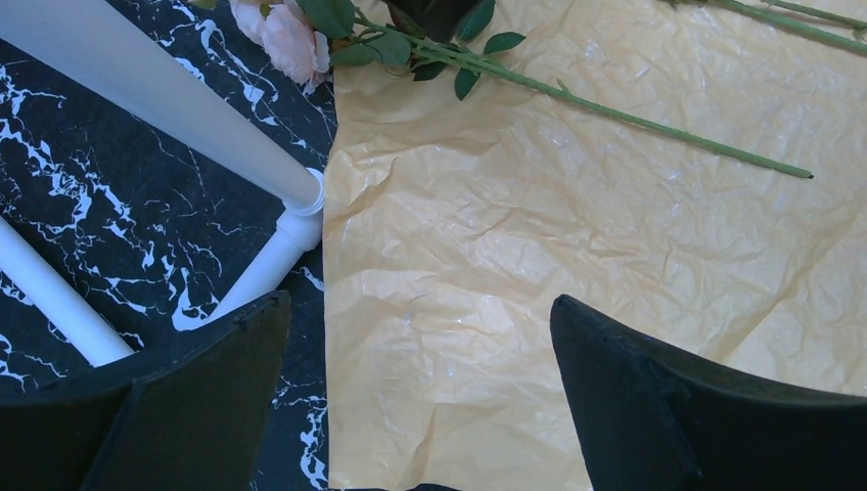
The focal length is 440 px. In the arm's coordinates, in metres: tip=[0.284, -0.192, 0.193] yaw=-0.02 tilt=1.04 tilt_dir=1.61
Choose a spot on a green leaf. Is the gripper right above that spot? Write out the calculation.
Green leaf: pixel (504, 41)
Spot straight below the gripper: (446, 311)
Gap right in the image ≈ 0.046 m
Gap up in the image ≈ 0.197 m
Image right, in the arm's axes = (cos(yaw), sin(yaw)) = (cos(-0.02), sin(-0.02)) = (1.000, -0.020)
Image up, in the arm's axes = (-sin(yaw), cos(yaw)) = (0.020, 1.000)
Move = gap right × image right + gap up × image up = 0.046 × (1.000, -0.020) + 0.197 × (0.020, 1.000) = (0.050, 0.196) m
Target = tip + move = (0.284, -0.192) + (0.050, 0.196) = (0.334, 0.004) m
Distance to move = √(0.050² + 0.196²) = 0.202 m
Lined up (within 0.02 m)? 0.202 ≥ 0.02, so no
